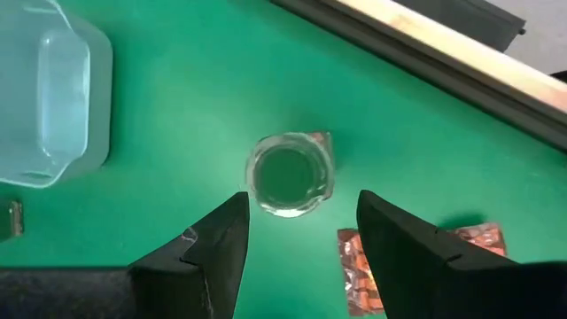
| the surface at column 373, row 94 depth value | 238 millimetres |
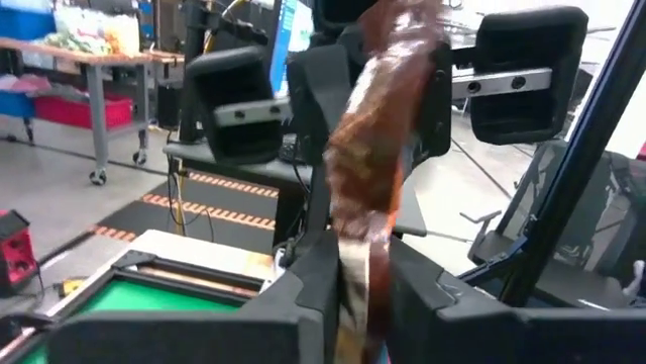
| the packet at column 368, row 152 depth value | 79 millimetres |
